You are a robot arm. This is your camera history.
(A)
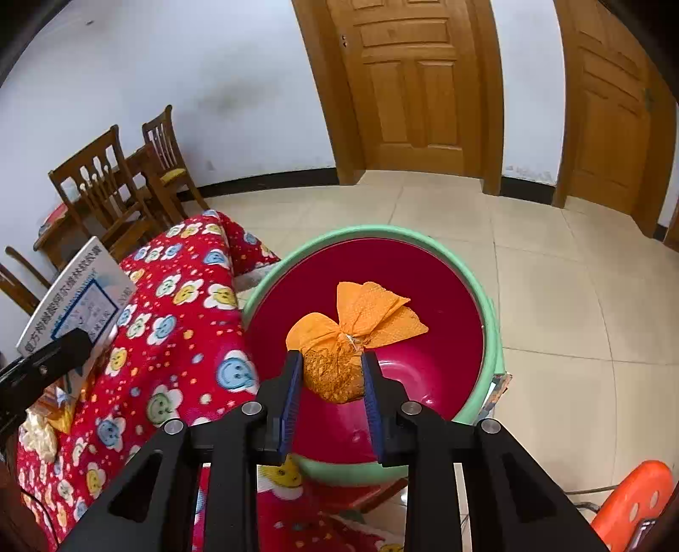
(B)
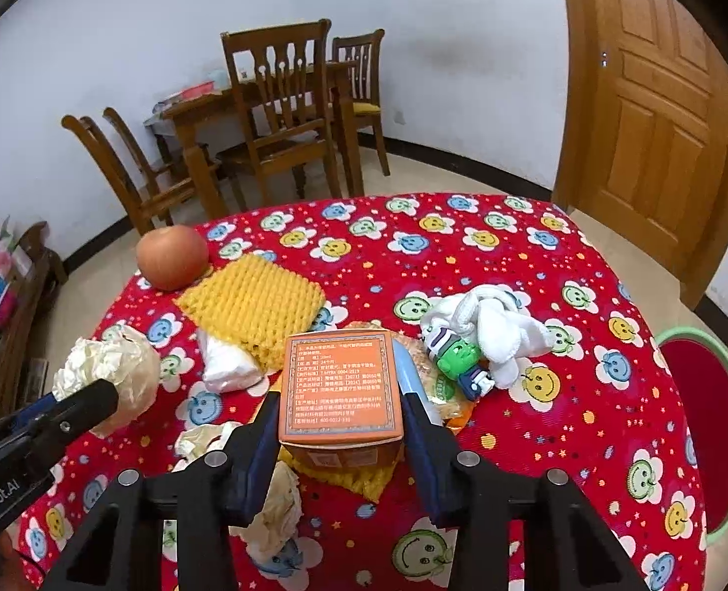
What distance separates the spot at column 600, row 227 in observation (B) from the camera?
Roughly 130.4 centimeters from the viewpoint.

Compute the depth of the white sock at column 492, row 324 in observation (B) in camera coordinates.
The white sock at column 492, row 324 in observation (B) sits about 14.7 centimeters away.

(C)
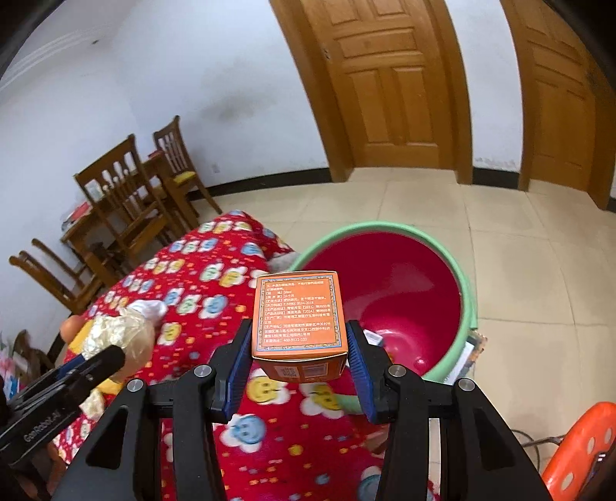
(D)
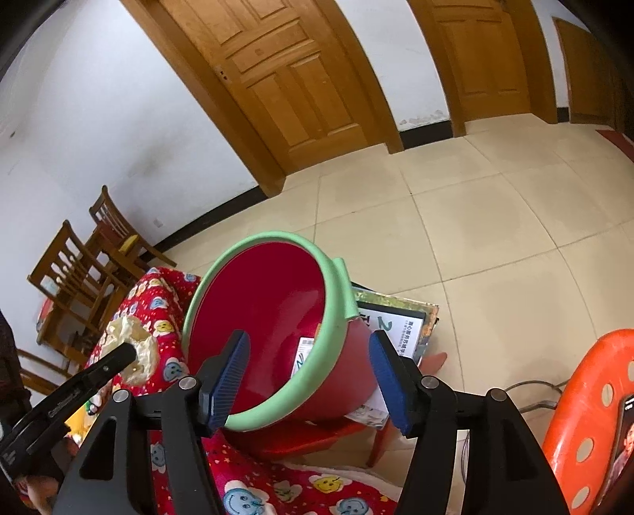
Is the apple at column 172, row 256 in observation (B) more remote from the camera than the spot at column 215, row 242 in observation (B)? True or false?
False

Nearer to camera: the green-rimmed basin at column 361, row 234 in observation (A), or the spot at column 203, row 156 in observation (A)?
The green-rimmed basin at column 361, row 234 in observation (A) is the nearer one.

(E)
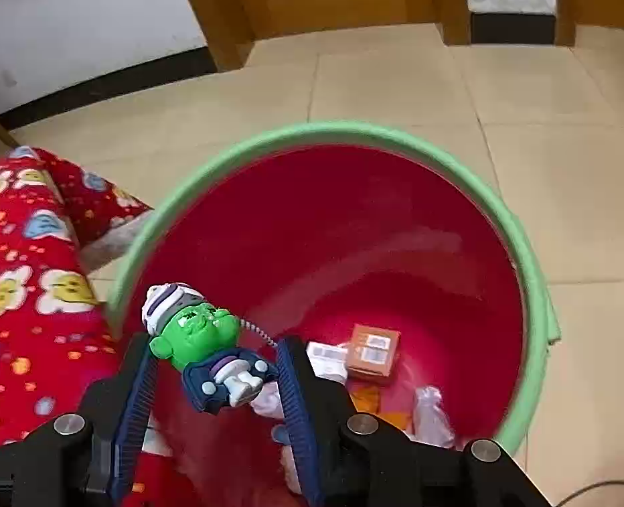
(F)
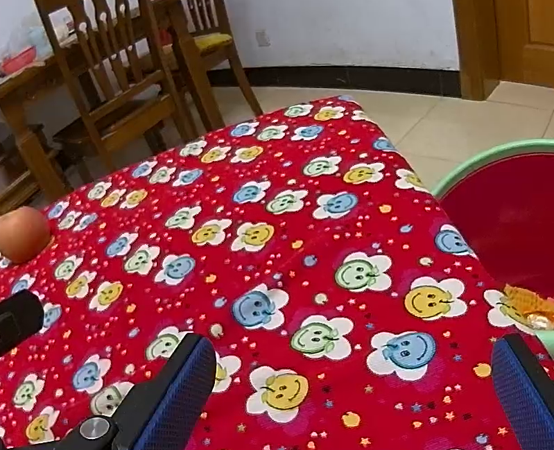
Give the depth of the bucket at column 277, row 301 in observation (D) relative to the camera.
41.4 centimeters.

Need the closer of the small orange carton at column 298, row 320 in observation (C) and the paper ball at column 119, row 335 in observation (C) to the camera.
Should be the small orange carton.

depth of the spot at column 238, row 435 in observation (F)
Roughly 21.7 centimeters from the viewpoint.

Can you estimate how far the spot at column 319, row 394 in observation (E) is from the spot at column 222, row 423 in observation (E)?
It comes to 27.5 centimeters.

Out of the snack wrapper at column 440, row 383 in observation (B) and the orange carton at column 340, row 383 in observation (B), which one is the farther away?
The snack wrapper lies farther out.

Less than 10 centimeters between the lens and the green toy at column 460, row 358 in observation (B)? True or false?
False

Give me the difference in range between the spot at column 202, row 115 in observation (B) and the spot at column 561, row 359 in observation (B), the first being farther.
65.6 centimeters.

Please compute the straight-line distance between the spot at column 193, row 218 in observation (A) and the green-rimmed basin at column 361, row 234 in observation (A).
About 29.2 centimeters apart.

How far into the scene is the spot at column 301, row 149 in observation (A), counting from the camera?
Maybe 151.2 centimeters.

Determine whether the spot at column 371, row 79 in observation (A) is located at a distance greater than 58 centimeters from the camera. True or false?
True

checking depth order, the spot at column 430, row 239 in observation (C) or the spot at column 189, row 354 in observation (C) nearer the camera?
The nearer one is the spot at column 189, row 354 in observation (C).

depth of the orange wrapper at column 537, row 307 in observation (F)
Its depth is about 41.7 centimeters.

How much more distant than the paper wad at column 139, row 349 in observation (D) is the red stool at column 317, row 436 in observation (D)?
About 10.8 centimeters further away.

